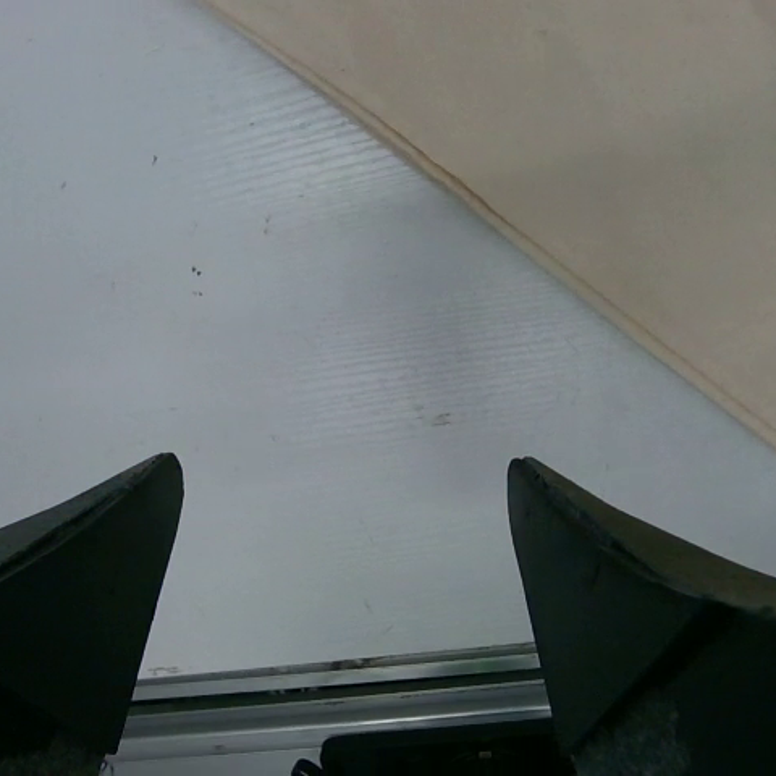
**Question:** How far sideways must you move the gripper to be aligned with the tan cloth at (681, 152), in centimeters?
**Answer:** right by 12.9

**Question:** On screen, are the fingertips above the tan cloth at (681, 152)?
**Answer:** no

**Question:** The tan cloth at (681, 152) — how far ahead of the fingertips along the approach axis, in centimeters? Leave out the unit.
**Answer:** 15.6

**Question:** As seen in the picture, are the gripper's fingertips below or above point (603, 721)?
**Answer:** above

